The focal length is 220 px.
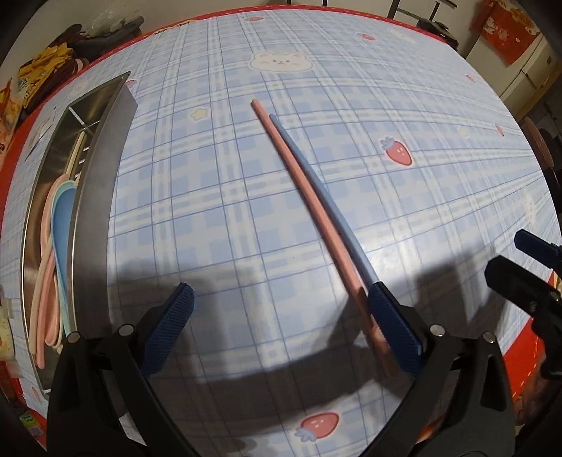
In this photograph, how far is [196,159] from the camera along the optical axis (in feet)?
0.459

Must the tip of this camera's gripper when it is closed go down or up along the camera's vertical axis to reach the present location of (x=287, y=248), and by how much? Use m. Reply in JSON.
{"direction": "up", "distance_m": 0.022}

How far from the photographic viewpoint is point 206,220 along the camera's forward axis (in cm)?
12.8

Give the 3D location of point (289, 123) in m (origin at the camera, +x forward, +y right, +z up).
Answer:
(0.152, 0.006, 0.077)

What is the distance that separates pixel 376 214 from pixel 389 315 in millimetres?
71

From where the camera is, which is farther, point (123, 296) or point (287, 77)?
point (287, 77)

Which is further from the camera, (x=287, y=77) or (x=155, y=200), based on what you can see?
(x=287, y=77)

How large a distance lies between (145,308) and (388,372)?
0.159 meters

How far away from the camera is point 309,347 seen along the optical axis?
0.356ft

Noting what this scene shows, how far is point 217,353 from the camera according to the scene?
0.105m

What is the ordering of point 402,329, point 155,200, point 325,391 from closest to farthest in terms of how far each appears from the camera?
point 402,329 → point 325,391 → point 155,200

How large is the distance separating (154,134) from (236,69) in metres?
0.106

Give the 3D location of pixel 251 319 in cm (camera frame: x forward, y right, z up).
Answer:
(11.2, -1.6, -5.2)

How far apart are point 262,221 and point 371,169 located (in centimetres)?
8.6

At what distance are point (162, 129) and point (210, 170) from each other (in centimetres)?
6.8

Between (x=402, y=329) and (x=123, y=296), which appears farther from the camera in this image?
(x=123, y=296)

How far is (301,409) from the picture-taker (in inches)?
3.76

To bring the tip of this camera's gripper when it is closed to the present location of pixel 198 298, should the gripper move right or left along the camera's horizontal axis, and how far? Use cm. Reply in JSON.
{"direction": "left", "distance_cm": 4.8}

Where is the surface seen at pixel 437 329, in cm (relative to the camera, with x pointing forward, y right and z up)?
(6.1, 6.1, -4.0)

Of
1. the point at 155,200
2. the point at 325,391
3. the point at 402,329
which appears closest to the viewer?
the point at 402,329

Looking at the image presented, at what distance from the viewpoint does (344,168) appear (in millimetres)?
142

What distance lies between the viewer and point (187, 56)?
0.185m

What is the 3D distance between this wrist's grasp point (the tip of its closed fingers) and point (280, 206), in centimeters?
4.6

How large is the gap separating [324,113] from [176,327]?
0.178m

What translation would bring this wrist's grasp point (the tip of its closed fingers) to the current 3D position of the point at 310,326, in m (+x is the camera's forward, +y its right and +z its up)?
(-0.018, 0.017, -0.022)

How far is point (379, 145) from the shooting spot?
0.151 meters

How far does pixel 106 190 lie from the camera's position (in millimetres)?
121
